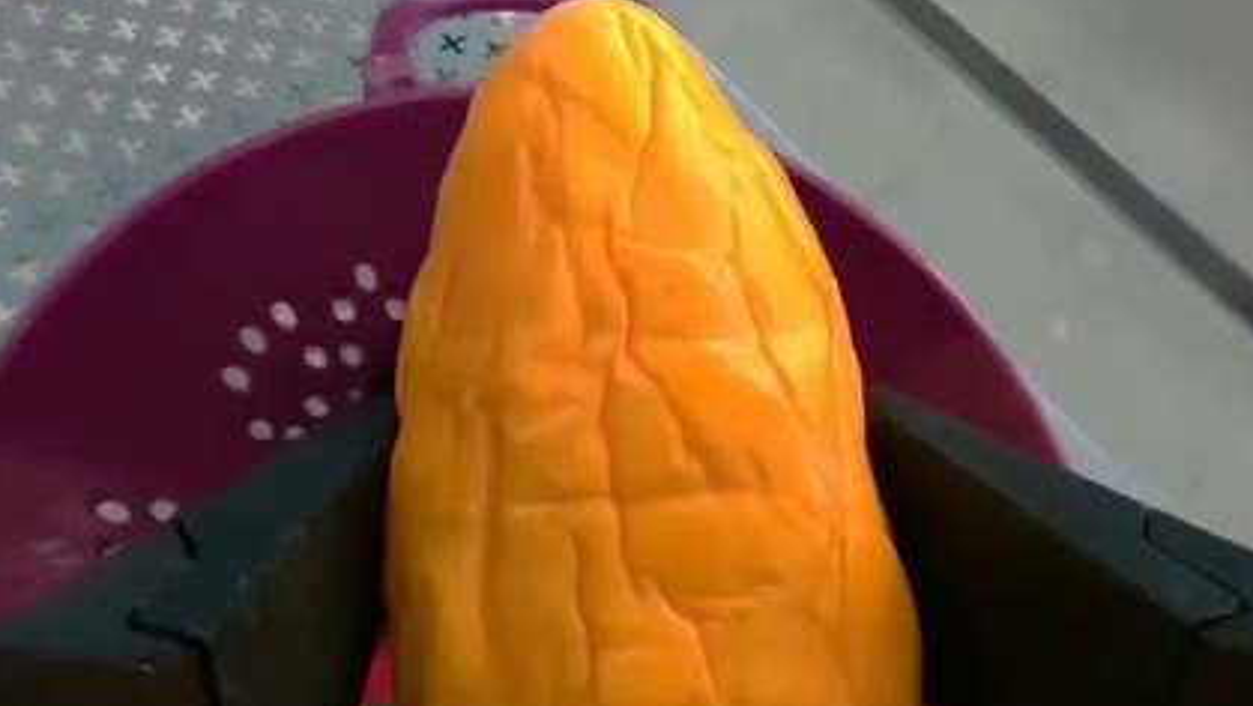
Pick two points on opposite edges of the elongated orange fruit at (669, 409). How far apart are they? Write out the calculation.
Real size ≈ 4.1 cm
Opposite edges: (402, 409), (859, 409)
Apparent size = 859 - 402 = 457 px
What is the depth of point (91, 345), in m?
0.136
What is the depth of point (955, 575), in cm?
8.5
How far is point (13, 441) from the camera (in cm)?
12.8
